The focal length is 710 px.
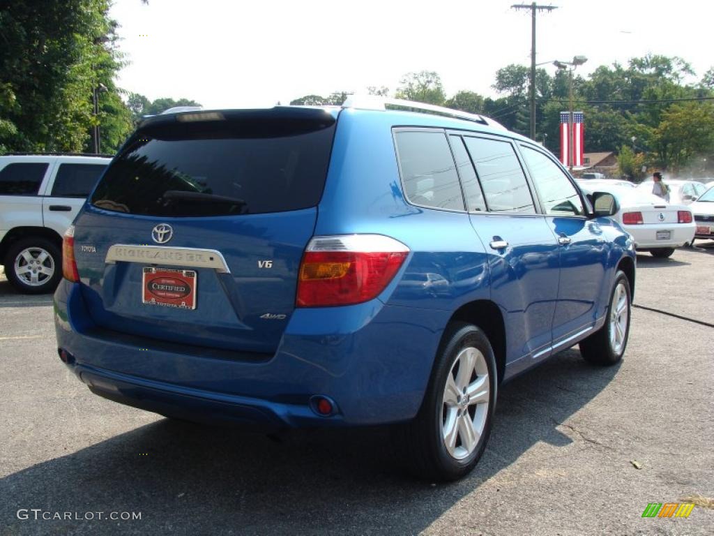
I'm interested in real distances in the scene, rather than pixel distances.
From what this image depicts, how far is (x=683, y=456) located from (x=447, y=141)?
218cm

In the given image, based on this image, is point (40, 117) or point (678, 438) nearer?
point (678, 438)

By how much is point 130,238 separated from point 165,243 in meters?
0.24

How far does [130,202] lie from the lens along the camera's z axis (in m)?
3.45

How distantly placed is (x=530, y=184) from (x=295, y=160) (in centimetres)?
205

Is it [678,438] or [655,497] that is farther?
[678,438]

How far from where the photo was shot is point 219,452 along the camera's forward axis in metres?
3.91

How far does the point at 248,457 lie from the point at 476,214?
5.91ft

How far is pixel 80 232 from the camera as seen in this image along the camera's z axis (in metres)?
3.58

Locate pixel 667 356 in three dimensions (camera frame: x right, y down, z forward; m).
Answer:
(2.72, 0.78, 6.20)

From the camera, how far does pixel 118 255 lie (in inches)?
132

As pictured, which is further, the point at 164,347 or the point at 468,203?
the point at 468,203

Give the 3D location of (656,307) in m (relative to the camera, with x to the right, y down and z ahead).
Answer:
(3.64, 0.48, 8.62)

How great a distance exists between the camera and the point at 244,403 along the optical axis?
9.62 ft

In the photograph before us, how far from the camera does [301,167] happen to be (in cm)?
309

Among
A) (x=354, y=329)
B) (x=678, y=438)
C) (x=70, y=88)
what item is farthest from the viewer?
(x=70, y=88)

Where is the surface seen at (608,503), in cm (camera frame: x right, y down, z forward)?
(119, 111, 335)

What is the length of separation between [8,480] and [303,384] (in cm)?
174

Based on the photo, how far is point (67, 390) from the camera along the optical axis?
5.05m

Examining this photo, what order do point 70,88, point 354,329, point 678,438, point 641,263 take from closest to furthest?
1. point 354,329
2. point 678,438
3. point 641,263
4. point 70,88

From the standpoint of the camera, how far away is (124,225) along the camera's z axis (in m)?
3.36

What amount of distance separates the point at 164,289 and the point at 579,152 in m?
34.4

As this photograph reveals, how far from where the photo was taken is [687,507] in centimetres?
333
